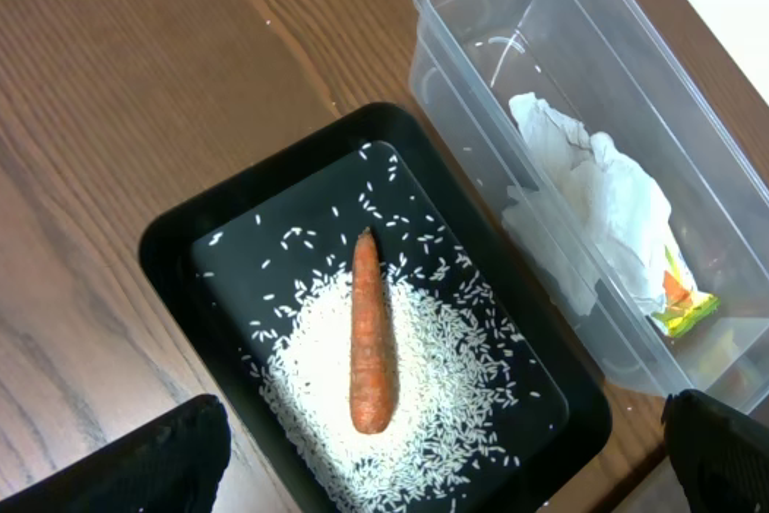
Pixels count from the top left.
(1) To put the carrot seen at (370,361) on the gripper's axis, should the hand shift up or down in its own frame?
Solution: For pointing at the carrot seen at (370,361), the required vertical shift in the gripper's own frame is down.
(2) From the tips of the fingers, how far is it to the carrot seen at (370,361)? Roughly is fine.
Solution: The fingertips are 20 cm from the carrot seen at (370,361).
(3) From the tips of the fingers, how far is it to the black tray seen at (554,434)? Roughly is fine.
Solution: The fingertips are 27 cm from the black tray seen at (554,434).
